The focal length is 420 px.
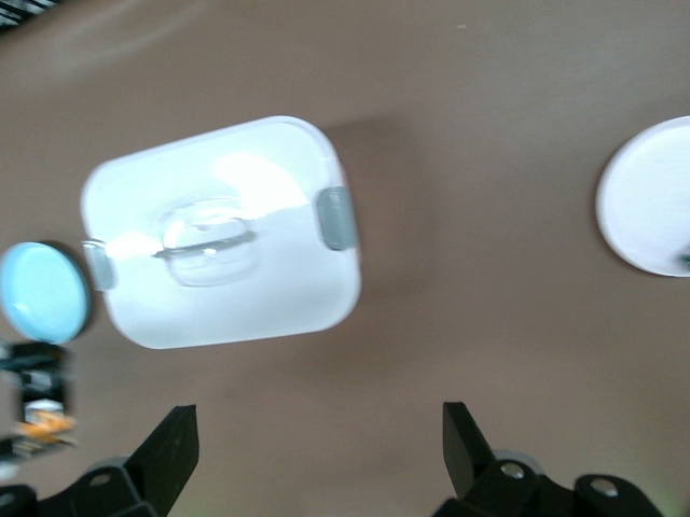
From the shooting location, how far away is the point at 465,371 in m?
0.59

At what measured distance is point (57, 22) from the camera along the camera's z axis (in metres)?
0.65

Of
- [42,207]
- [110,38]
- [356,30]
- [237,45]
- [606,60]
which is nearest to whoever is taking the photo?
[606,60]

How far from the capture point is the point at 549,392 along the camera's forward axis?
568mm

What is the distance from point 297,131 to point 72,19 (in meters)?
0.50

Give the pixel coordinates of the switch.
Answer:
[44, 420]

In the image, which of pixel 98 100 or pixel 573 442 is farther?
pixel 98 100

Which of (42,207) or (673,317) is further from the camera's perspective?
(42,207)

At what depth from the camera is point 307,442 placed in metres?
0.67

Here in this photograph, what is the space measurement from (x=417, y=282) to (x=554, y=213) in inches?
7.77

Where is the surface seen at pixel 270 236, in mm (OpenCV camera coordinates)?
(-85, -26, 462)

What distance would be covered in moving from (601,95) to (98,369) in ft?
2.93

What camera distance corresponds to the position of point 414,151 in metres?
0.56

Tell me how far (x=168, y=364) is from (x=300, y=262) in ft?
1.32

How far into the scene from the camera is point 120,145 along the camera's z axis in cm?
66.3

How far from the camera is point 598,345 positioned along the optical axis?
0.54 metres

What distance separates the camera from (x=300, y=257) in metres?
0.46

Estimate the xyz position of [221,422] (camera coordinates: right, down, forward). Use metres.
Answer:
(-0.214, 0.277, 0.706)
